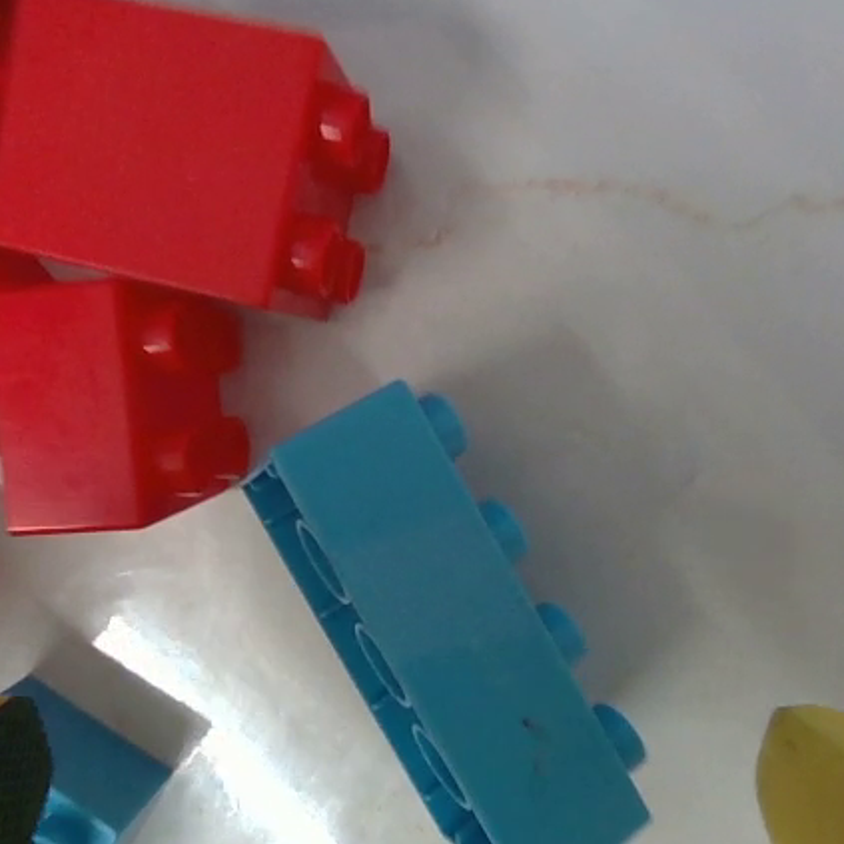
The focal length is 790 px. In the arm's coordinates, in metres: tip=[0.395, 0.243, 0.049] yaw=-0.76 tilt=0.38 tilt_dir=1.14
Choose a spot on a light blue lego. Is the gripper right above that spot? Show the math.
Light blue lego: pixel (402, 567)
Going straight down, the gripper lands at: (398, 737)
Error right in the image ≈ 0.001 m
Error up in the image ≈ 0.021 m
Image right, in the arm's axes = (cos(yaw), sin(yaw)) = (cos(-0.76), sin(-0.76)) = (0.725, -0.689)
Image up, in the arm's axes = (-sin(yaw), cos(yaw)) = (0.689, 0.725)
Move = error right × image right + error up × image up = 0.001 × (0.725, -0.689) + 0.021 × (0.689, 0.725) = (0.015, 0.015) m
Target = tip + move = (0.395, 0.243) + (0.015, 0.015) = (0.410, 0.258) m
Length of the move = √(0.015² + 0.015²) = 0.021 m
Lined up (within 0.02 m)? 0.021 ≥ 0.02, so no
